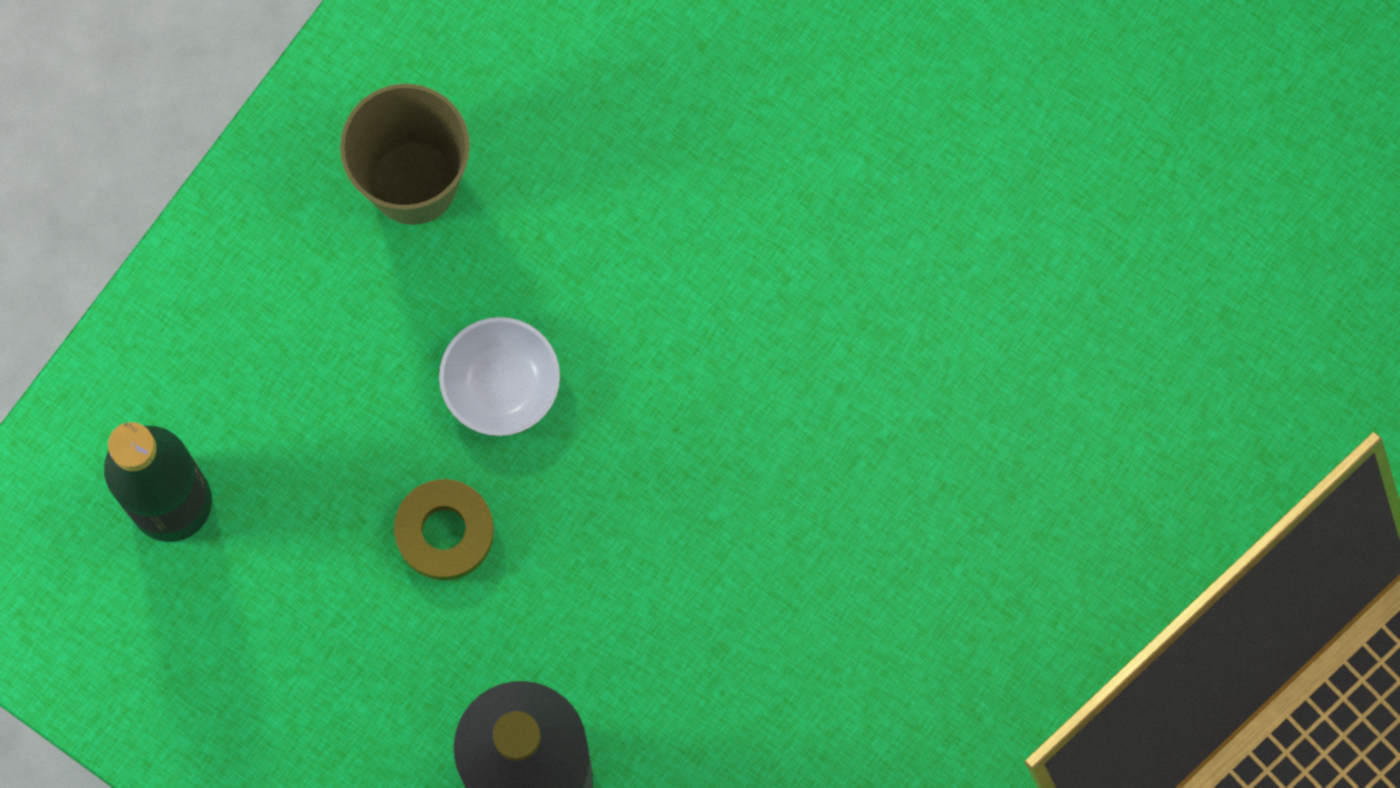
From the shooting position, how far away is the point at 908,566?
3052 millimetres

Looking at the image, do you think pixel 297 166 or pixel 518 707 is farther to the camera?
pixel 297 166

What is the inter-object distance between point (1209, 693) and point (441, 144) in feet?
2.232

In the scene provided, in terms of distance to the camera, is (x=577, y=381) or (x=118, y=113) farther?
(x=118, y=113)

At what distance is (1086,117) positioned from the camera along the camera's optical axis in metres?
3.115

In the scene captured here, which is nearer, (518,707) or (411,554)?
(518,707)

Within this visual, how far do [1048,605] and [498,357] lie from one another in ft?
1.425

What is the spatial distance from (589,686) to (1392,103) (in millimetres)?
728

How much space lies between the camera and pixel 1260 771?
118.63 inches

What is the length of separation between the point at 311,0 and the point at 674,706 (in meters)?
1.200

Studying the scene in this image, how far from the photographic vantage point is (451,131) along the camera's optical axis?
3.040 meters

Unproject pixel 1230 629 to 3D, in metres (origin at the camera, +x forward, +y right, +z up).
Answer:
(2.900, 0.362, -0.161)

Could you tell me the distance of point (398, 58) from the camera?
311.9cm

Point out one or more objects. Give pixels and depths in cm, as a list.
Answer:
- cup (406, 151): 310.2 cm

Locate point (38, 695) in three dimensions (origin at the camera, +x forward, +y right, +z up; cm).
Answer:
(303.0, -47.1, -21.5)

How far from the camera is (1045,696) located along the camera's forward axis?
9.958 feet

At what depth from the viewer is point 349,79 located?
10.224 feet

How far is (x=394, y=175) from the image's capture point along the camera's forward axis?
10.166ft
